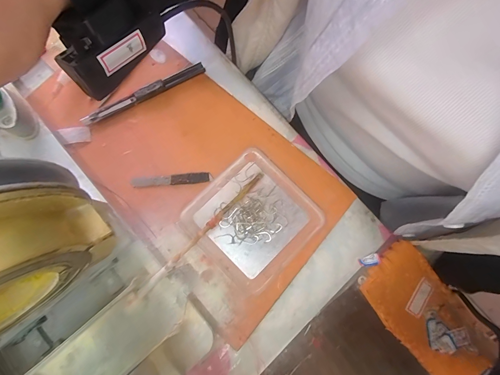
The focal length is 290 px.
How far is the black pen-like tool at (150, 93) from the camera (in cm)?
29.8
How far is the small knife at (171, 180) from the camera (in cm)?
28.8
